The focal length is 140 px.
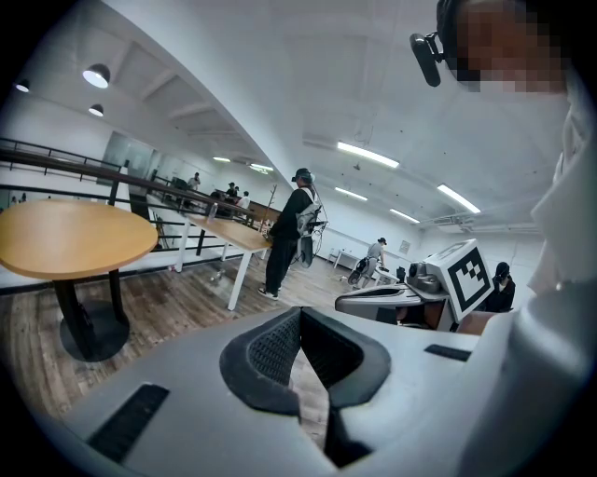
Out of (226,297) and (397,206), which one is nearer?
(226,297)

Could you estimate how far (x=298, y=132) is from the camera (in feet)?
10.21

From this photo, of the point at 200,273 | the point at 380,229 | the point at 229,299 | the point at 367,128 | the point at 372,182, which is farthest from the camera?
the point at 380,229

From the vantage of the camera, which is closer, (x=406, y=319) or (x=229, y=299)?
(x=406, y=319)

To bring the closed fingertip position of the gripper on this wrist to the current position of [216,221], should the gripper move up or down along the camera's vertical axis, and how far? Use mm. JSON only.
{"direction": "up", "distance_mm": 281}

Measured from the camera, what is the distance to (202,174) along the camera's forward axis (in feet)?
17.20

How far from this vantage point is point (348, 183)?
502.5cm

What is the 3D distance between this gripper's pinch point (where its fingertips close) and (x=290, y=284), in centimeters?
259.4

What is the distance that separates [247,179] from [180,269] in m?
4.95

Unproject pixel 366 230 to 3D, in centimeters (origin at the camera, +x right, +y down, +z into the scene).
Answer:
(283.1, -31.9, 564.8)

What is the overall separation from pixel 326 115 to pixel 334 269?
15.749 feet

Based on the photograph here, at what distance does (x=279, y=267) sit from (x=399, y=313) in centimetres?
170.3

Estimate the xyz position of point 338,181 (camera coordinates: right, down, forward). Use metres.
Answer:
(1.525, -2.242, 5.216)

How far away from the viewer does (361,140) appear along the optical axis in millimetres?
2772

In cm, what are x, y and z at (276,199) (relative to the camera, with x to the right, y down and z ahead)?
(-91.4, -154.5, 552.7)

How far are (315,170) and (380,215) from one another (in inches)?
129.97

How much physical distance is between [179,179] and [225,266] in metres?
4.38

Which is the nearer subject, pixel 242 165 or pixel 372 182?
pixel 372 182

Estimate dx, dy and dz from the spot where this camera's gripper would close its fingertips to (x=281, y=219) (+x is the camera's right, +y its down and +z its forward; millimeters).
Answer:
(-223, -277, 1553)

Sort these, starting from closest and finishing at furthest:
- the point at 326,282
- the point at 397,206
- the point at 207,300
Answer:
the point at 207,300, the point at 326,282, the point at 397,206

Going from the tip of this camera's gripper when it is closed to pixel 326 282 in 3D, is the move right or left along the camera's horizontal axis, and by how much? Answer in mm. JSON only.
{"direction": "right", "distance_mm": 689}

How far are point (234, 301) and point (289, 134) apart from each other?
11.444 feet

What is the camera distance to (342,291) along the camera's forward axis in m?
3.23

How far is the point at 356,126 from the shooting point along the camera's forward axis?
7.913ft

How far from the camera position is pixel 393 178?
360.1cm

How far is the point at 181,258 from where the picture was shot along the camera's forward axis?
4.715ft

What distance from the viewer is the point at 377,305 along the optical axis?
14.1cm
